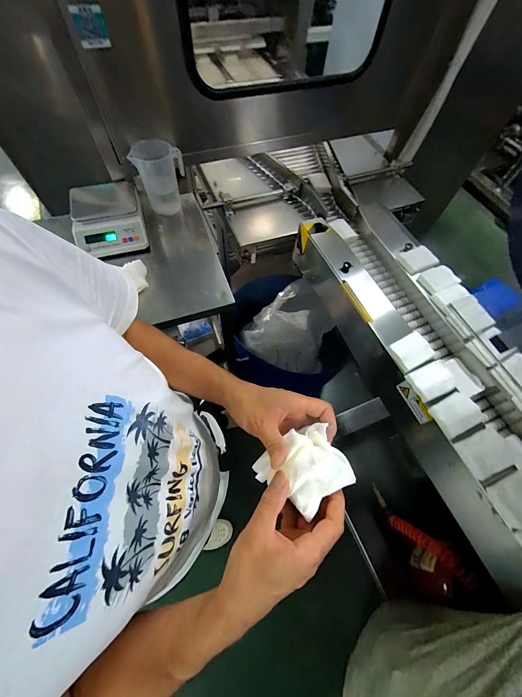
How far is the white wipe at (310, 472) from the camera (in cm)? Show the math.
Edge pixels: (259, 481), (326, 423)
Actual size ~ 10.4 cm
Size in the image = sqrt((326 - 259)**2 + (481 - 423)**2) = 89 px
Focal length ~ 270 px
Distance = focal length * actual size / size in the image = 270 * 10.4 / 89 = 31.6 cm
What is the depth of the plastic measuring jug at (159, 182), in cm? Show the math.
Edge pixels: (141, 140), (177, 213)
Actual size ~ 25.7 cm
Size in the image = sqrt((177 - 141)**2 + (213 - 140)**2) = 81 px
Distance = focal length * actual size / size in the image = 270 * 25.7 / 81 = 85.7 cm
